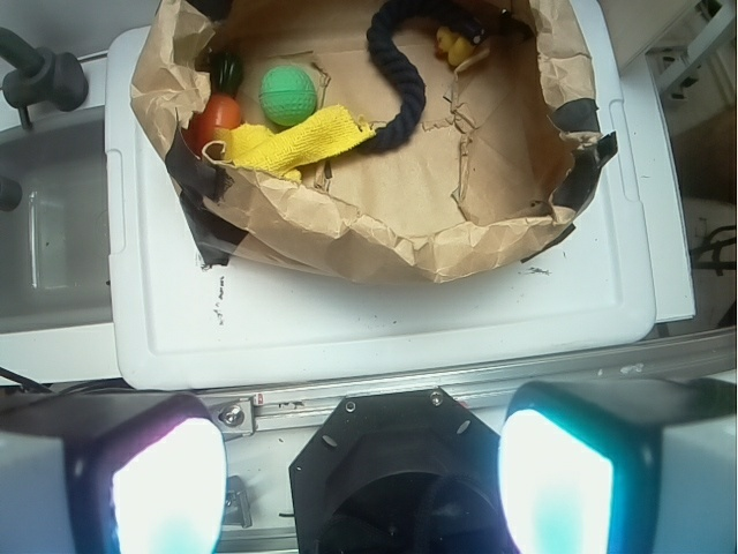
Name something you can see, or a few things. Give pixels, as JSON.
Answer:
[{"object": "orange ball", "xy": [215, 115]}, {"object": "white plastic lid", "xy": [346, 330]}, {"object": "thick dark blue twisted rope", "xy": [398, 81]}, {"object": "green ball", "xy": [288, 94]}, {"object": "crinkly brown paper nest", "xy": [381, 238]}, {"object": "soft yellow cloth", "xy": [302, 140]}]

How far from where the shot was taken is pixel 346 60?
0.280 metres

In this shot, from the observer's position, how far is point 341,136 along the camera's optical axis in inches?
10.12

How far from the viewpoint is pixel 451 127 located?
10.94 inches

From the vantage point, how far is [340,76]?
27.9 cm

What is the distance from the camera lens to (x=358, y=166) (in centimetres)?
27.6

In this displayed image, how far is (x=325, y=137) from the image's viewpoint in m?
0.254

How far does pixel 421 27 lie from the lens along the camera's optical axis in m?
0.283

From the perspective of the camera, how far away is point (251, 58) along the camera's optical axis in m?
0.276

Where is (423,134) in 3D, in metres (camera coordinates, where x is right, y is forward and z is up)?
(0.054, 0.278, 0.109)
